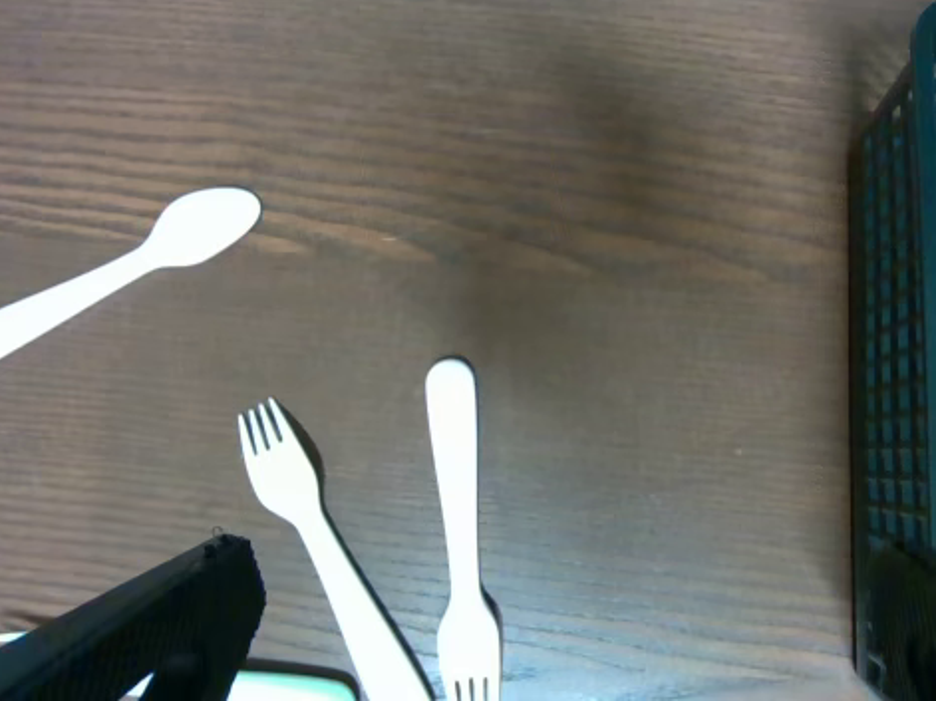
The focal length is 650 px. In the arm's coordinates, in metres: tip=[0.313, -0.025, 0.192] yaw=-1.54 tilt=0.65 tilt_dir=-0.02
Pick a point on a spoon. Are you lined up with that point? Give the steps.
Spoon: pixel (207, 217)
Where the gripper would land if lowered straight down: (536, 506)
Error right in the picture ≈ -0.160 m
Error up in the picture ≈ 0.134 m
Picture right, in the arm's axes = (cos(yaw), sin(yaw)) = (cos(-1.54), sin(-1.54)) = (0.031, -1.000)
Picture up, in the arm's axes = (-sin(yaw), cos(yaw)) = (1.000, 0.031)
Move = error right × picture right + error up × picture up = -0.160 × (0.031, -1.000) + 0.134 × (1.000, 0.031) = (0.129, 0.164) m
Target = tip + move = (0.313, -0.025) + (0.129, 0.164) = (0.442, 0.139) m
Length of the move = √(0.129² + 0.164²) = 0.209 m
Lined up (within 0.02 m)? 0.209 ≥ 0.02, so no
